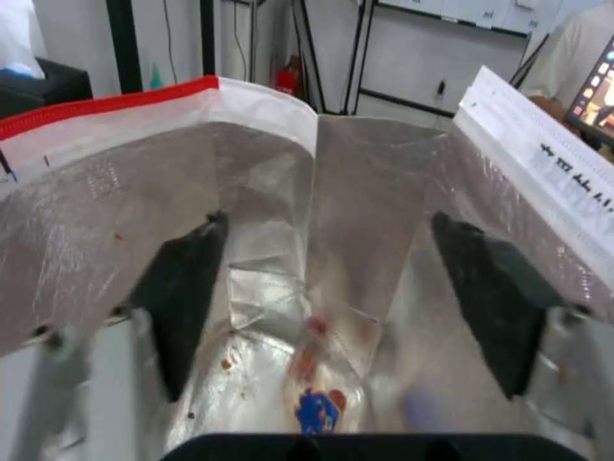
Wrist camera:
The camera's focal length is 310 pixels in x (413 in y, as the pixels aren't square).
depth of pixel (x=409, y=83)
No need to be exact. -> 2.7 m.
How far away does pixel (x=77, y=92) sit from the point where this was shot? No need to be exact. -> 0.7 m.
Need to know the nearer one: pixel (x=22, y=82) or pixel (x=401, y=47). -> Pixel (x=22, y=82).
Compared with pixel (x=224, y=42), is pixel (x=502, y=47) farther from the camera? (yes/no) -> Yes.
